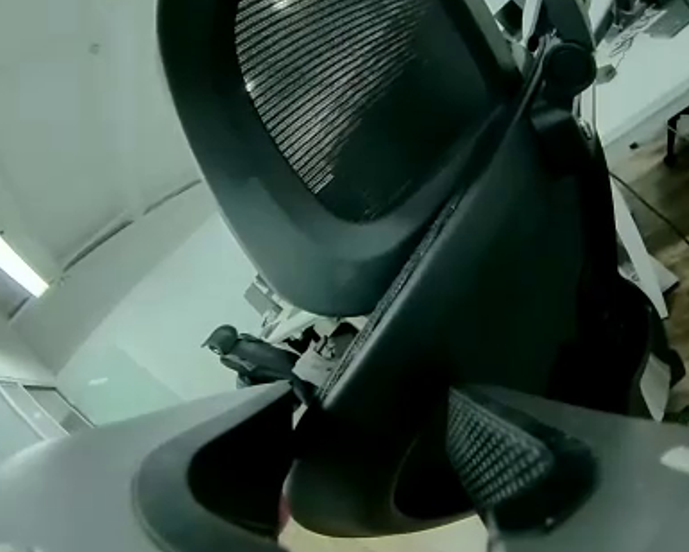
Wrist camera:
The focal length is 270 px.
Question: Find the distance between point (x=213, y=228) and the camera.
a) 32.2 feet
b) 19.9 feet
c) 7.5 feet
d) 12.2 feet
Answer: d

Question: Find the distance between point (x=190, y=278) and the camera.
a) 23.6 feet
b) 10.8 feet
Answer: b

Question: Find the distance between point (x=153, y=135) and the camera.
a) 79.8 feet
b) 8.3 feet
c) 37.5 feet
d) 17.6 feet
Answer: b

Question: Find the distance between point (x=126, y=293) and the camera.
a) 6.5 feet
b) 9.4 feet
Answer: b

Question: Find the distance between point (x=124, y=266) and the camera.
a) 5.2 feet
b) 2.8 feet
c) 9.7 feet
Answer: c

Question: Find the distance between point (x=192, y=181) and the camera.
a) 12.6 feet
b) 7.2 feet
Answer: a

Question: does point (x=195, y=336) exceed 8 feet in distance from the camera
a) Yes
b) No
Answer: a

